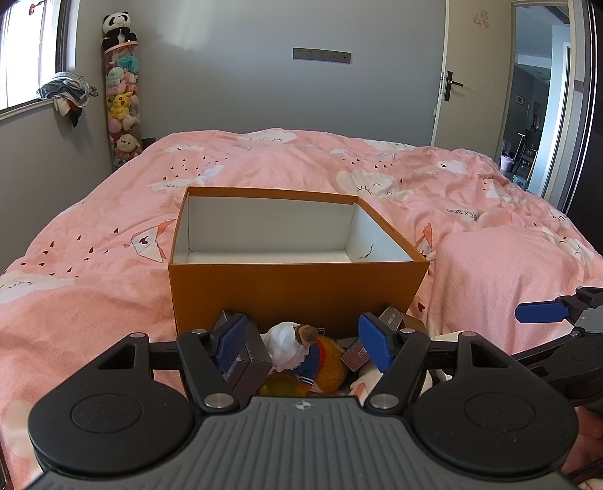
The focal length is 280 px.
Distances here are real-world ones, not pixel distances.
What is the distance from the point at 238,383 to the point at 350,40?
2.18 meters

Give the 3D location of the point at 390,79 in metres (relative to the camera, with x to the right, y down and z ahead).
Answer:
(0.661, -1.304, 1.758)

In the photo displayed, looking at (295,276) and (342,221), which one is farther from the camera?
(342,221)

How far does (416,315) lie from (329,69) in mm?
1942

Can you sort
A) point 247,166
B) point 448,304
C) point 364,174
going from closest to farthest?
point 448,304
point 247,166
point 364,174

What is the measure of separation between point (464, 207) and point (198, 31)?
6.629 ft

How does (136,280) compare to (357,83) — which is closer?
(136,280)

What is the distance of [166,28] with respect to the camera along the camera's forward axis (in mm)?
1371

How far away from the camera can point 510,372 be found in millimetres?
60

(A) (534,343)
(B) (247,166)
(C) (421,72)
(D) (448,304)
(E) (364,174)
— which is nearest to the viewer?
(A) (534,343)

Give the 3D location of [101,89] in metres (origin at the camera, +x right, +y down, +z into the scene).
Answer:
(-1.437, -1.165, 1.373)

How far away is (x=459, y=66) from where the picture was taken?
1582 millimetres

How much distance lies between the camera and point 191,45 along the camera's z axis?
149.2 cm

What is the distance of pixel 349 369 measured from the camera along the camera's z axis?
28.4 cm

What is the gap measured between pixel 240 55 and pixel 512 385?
2.16m

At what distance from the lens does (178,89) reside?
166.3cm

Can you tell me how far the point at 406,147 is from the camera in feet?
3.75

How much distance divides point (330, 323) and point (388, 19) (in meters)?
2.24

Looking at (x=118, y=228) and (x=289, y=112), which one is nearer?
(x=118, y=228)

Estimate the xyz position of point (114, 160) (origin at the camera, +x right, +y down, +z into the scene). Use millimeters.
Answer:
(-1443, -708, 1724)

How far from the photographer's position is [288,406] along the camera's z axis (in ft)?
0.20

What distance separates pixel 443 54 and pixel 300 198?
7.095 ft

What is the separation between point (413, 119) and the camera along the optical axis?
193.1 cm
